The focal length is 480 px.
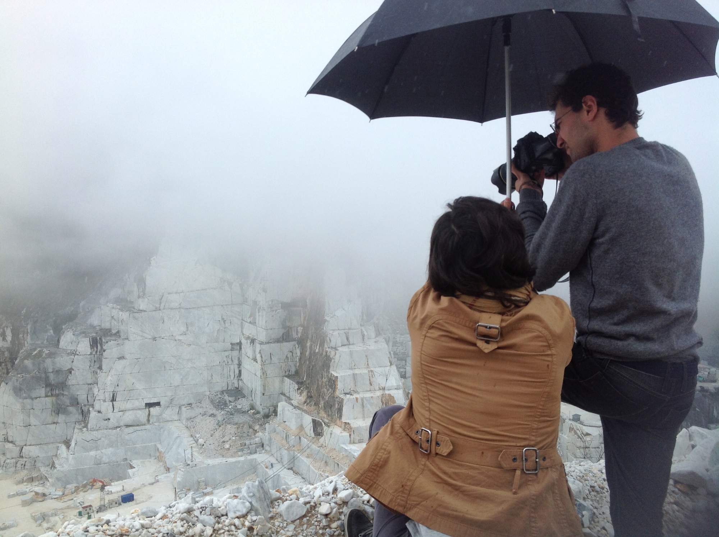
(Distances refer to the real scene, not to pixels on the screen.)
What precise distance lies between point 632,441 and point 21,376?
8975 millimetres

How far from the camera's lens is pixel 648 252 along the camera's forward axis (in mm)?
752

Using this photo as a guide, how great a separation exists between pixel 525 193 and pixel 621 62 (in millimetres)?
520

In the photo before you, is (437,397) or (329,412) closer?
(437,397)

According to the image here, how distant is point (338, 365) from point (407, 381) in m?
1.01

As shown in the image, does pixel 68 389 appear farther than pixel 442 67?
Yes

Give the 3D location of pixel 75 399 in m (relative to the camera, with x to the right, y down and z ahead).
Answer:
(-4.71, 2.17, 7.91)

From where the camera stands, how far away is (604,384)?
813 mm

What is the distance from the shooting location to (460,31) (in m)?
1.24

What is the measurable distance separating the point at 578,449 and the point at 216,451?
16.5ft

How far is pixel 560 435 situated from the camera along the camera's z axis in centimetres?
445

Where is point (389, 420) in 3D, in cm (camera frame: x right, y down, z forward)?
(5, 28, 87)

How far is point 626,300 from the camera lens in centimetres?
77

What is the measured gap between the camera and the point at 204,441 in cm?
729

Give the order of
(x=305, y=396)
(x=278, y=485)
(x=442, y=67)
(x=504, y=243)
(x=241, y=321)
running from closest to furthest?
(x=504, y=243) < (x=442, y=67) < (x=278, y=485) < (x=305, y=396) < (x=241, y=321)

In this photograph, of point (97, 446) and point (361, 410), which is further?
point (97, 446)

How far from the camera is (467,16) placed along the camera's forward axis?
32.8 inches

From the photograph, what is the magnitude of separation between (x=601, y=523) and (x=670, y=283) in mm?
1053

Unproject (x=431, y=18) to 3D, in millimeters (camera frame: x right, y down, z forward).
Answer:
(129, -448, 855)

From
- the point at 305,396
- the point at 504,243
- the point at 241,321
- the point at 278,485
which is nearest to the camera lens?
the point at 504,243

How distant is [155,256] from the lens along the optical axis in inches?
330

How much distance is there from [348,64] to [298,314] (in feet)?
23.7

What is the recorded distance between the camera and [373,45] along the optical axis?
3.81 ft
